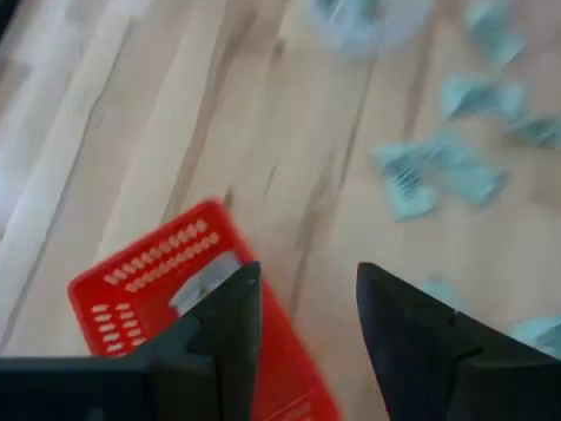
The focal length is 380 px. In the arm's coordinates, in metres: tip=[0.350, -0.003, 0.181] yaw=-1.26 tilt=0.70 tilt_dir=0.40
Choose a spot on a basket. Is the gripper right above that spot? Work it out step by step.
Basket: pixel (178, 280)
Spot straight below the gripper: (309, 322)
Offset right in the picture ≈ -0.097 m
Offset up in the picture ≈ 0.031 m
Picture right, in the arm's axes = (cos(yaw), sin(yaw)) = (cos(-1.26), sin(-1.26)) = (0.306, -0.952)
Picture up, in the arm's axes = (-sin(yaw), cos(yaw)) = (0.952, 0.306)
Move = offset right * picture right + offset up * picture up = -0.097 * (0.306, -0.952) + 0.031 * (0.952, 0.306) = (0.000, 0.102) m
Goal = tip + move = (0.350, -0.003) + (0.000, 0.102) = (0.350, 0.099) m
Distance to move = sqrt(0.000^2 + 0.102^2) = 0.102 m
Lined up (within 0.02 m)? 0.102 >= 0.02, so no
